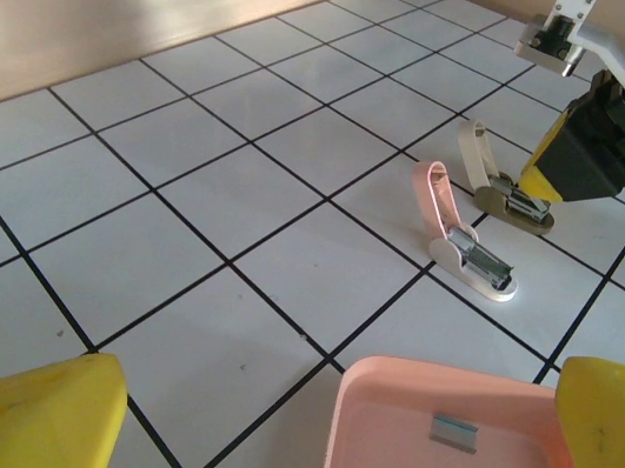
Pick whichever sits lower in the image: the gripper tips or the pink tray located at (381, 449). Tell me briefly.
The pink tray located at (381, 449) is lower in the image.
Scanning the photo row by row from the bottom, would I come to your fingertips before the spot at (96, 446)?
No.
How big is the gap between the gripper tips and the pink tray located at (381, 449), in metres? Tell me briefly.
Measured from the fingertips, the pink tray located at (381, 449) is 0.183 m away.
